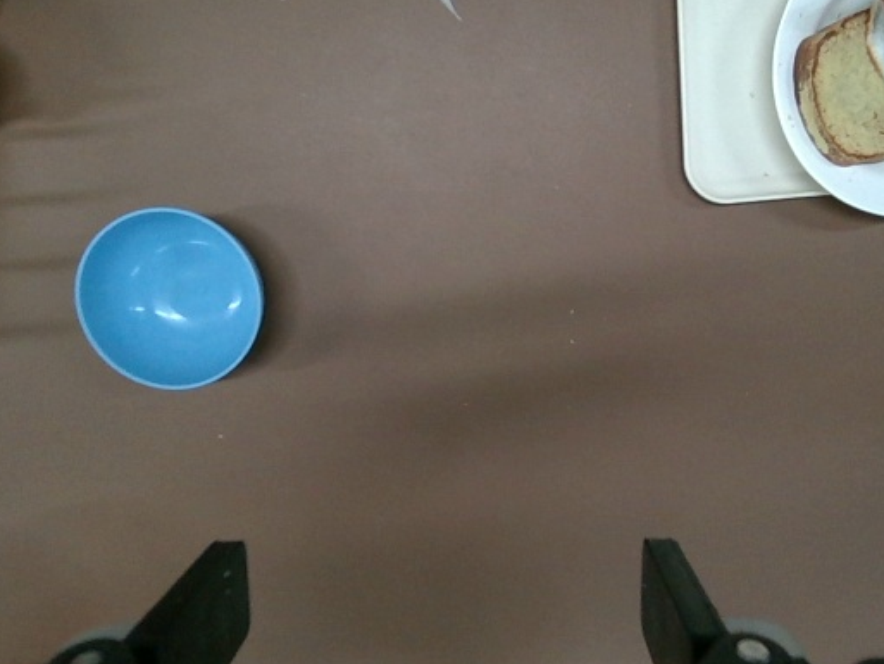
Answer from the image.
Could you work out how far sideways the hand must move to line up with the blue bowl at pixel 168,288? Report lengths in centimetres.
24.4 centimetres to the left.

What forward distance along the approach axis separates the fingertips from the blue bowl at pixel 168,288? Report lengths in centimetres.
About 36.5 centimetres.

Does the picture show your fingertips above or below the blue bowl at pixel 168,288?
Below.

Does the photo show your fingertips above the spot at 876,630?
Yes.

